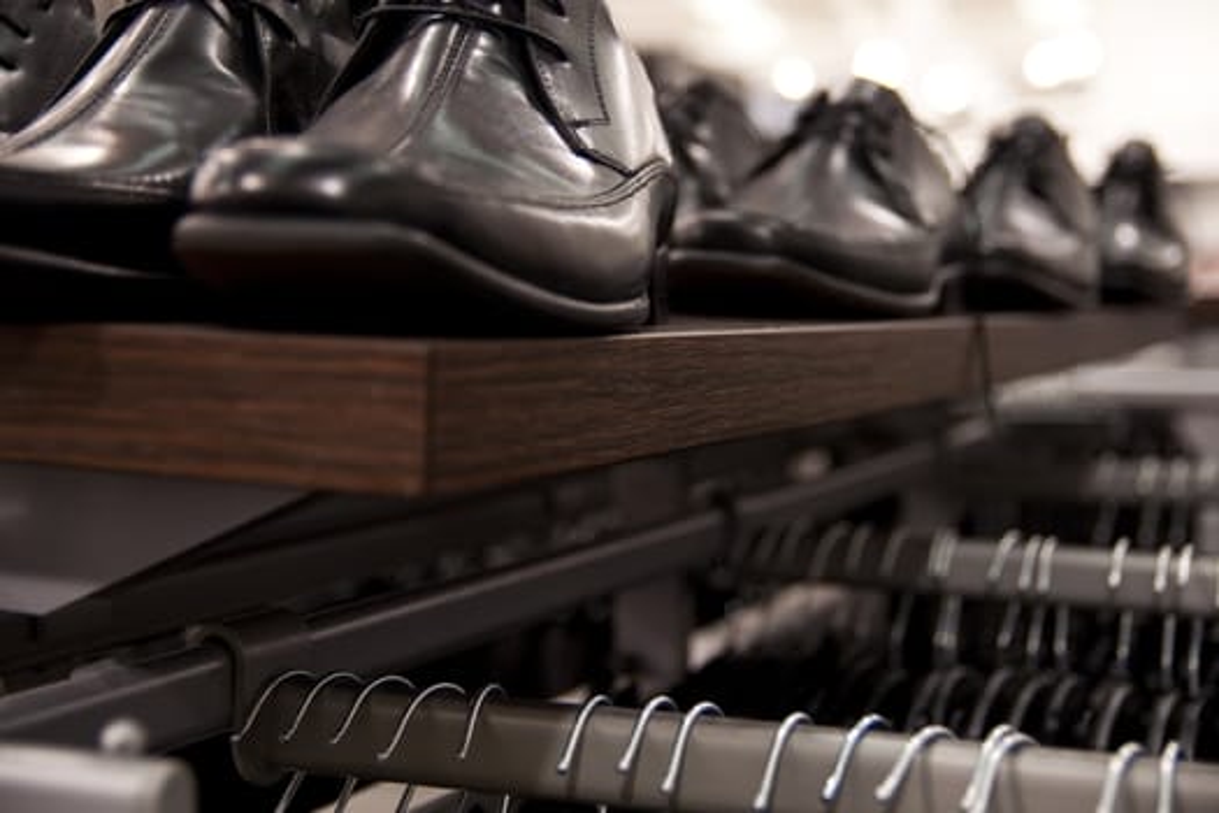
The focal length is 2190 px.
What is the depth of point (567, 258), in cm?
97.9
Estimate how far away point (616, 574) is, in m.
1.53
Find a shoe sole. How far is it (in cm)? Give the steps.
Pixel: (374, 270)
Opposite edges: (175, 238), (648, 317)
Span in the image = √((648 − 175)² + (317 − 238)²) = 480 px
Real span ≈ 19.4 cm
Distance = focal length × real span ÷ span in the image = 2190 × 19.4 ÷ 480 = 88.5 cm
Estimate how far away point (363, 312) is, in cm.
89.7
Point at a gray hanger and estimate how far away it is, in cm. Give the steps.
Pixel: (683, 744)
Opposite edges: (662, 793), (704, 702)
Span in the image = √((704 − 662)² + (793 − 702)²) = 100 px
Real span ≈ 4.6 cm
Distance = focal length × real span ÷ span in the image = 2190 × 4.6 ÷ 100 = 100.7 cm
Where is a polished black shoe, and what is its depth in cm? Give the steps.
Pixel: (827, 219)
Opposite edges: (672, 296), (943, 166)
Span in the image = √((943 − 672)² + (296 − 166)²) = 301 px
Real span ≈ 19.2 cm
Distance = focal length × real span ÷ span in the image = 2190 × 19.2 ÷ 301 = 139.7 cm
